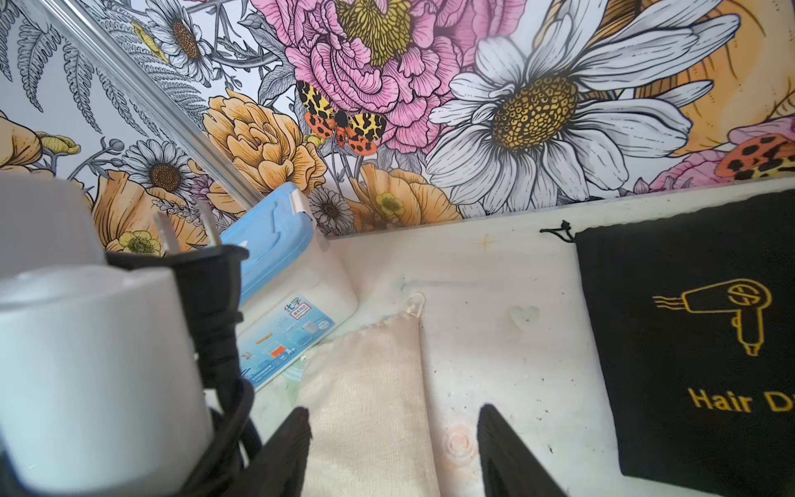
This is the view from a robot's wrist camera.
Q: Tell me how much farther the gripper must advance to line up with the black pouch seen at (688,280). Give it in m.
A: 0.172
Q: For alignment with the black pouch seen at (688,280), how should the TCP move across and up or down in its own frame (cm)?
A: right by 28.6; down by 4.8
